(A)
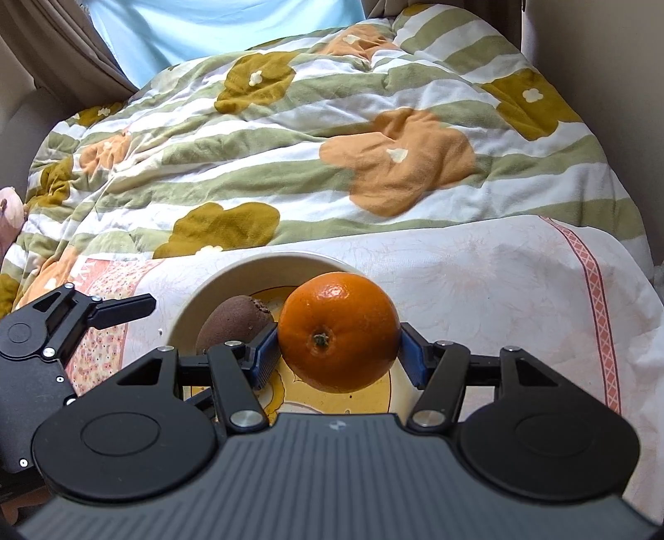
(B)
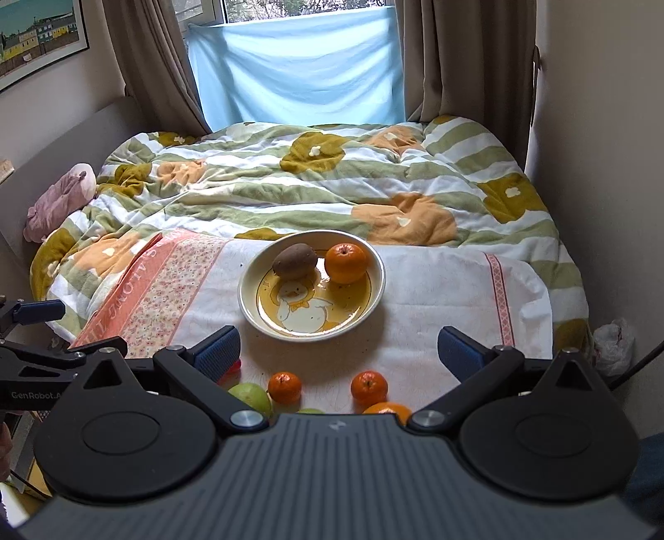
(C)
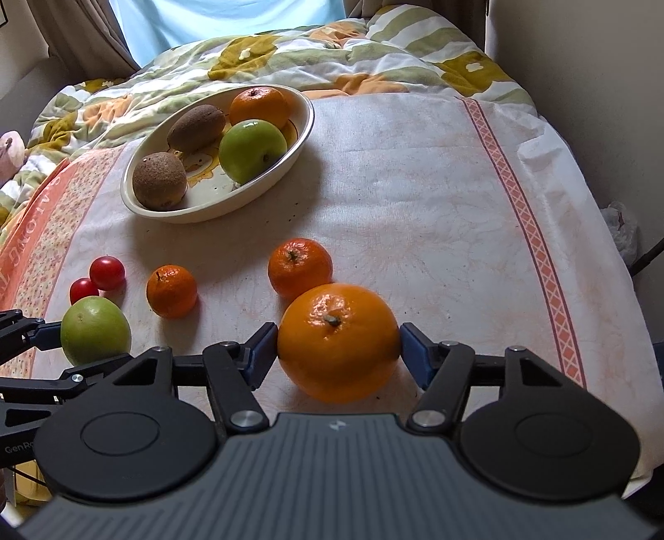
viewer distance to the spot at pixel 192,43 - 93.6 cm
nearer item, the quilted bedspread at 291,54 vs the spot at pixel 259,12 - The quilted bedspread at 291,54
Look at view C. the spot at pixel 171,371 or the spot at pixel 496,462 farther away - The spot at pixel 171,371
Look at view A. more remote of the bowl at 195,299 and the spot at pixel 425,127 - The spot at pixel 425,127
